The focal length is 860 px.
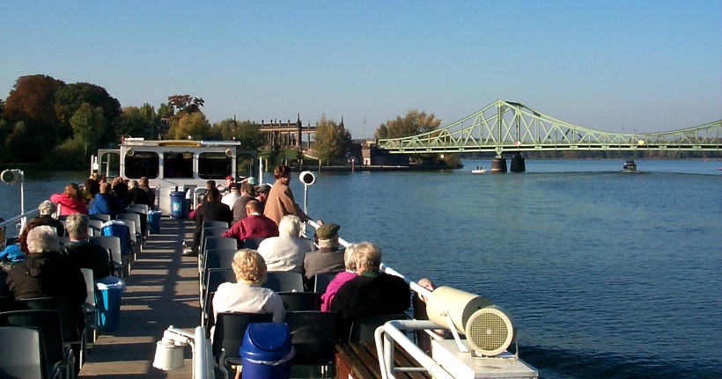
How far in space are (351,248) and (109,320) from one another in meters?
2.49

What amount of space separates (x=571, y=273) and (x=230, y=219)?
14.7m

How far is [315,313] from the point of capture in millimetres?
4867

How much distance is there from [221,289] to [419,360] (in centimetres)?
204

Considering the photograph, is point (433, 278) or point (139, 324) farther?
point (433, 278)

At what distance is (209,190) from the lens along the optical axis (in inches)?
469

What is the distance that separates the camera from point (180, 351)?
4195mm

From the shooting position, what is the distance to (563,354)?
14.0 m

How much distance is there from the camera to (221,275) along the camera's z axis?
634 centimetres

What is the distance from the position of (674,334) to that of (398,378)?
43.0ft

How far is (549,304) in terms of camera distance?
18.5 m

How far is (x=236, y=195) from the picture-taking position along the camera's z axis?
13.7 meters

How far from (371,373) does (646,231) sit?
3494 cm

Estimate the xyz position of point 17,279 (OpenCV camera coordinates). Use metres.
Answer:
(-2.21, 0.58, 5.54)

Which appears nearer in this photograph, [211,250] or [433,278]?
[211,250]

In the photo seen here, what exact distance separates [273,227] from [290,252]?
1.83 meters

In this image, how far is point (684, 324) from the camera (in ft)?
55.3

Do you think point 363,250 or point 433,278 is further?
point 433,278

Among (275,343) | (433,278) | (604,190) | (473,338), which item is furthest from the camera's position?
(604,190)

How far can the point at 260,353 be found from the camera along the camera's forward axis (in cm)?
391

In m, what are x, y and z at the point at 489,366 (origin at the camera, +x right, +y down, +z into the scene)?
(0.48, 0.66, 3.24)

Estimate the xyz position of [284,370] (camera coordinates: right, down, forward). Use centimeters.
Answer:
(-35, 84, 401)

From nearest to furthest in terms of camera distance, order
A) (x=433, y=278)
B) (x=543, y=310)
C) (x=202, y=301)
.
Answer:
(x=202, y=301) → (x=543, y=310) → (x=433, y=278)
